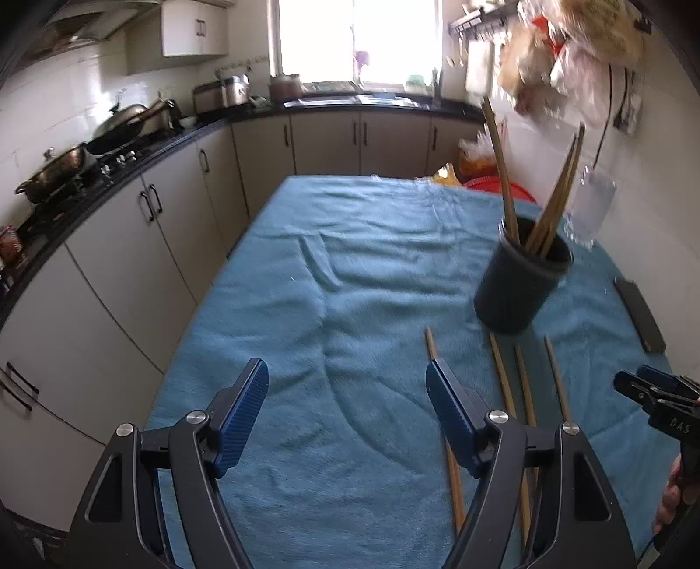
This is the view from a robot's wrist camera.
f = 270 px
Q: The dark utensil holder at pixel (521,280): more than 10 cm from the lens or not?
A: Yes.
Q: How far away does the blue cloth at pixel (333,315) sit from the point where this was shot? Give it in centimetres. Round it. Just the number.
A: 27
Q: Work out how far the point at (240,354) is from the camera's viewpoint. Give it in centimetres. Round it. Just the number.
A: 23
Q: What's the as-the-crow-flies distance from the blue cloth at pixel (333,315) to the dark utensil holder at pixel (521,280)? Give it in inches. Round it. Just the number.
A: 7
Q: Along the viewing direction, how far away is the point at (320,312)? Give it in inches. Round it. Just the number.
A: 11
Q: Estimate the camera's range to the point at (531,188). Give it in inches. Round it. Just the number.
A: 32
